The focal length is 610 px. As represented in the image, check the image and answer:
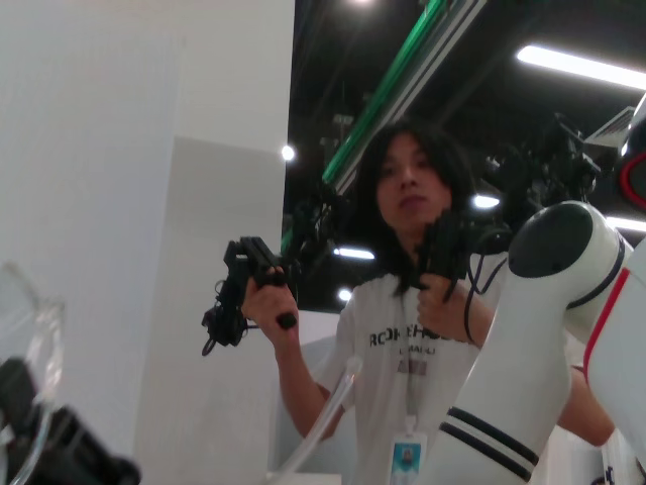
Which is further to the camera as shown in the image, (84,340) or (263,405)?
(263,405)

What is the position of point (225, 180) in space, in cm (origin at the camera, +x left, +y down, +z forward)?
(25.7, -18.4, 174.3)

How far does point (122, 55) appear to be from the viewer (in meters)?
0.863

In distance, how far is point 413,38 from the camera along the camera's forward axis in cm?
307.6

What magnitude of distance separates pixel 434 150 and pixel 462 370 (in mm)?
412

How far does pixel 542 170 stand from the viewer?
3.858 ft

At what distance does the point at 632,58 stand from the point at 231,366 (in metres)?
3.307

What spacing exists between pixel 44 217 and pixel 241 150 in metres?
1.067

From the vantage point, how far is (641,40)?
3563 millimetres

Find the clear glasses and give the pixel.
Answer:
(28,333)

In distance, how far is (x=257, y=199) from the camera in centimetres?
175.3

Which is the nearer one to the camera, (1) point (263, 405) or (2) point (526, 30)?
(1) point (263, 405)

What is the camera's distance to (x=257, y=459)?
61.94 inches

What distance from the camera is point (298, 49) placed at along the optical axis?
359.0 cm

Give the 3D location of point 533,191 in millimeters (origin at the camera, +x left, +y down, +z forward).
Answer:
(-411, -102, 1173)

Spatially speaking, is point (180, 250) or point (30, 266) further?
point (180, 250)

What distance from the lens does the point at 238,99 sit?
185.2cm

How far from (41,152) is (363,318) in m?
0.677
